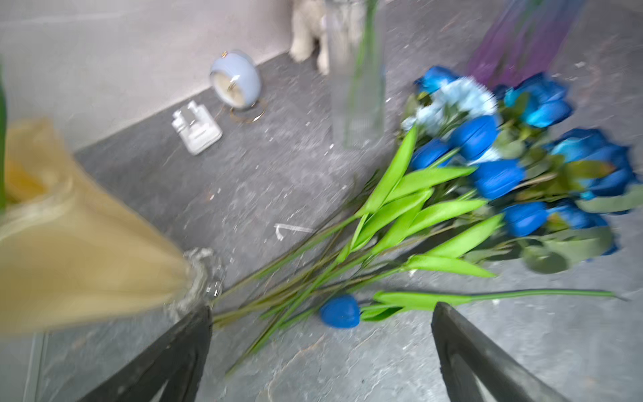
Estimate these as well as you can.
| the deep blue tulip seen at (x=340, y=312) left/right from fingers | right 0.8in |
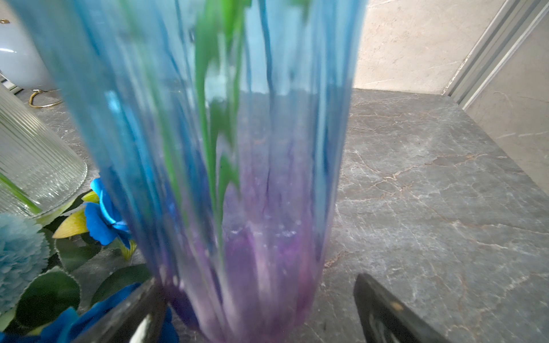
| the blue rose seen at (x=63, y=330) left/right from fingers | left 3.8in |
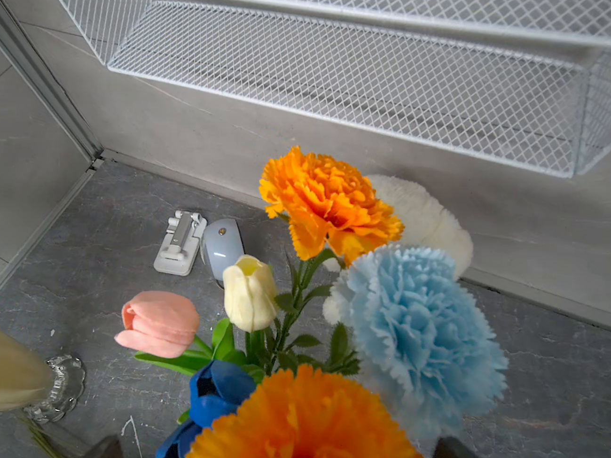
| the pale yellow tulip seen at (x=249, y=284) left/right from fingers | left 0.8in |
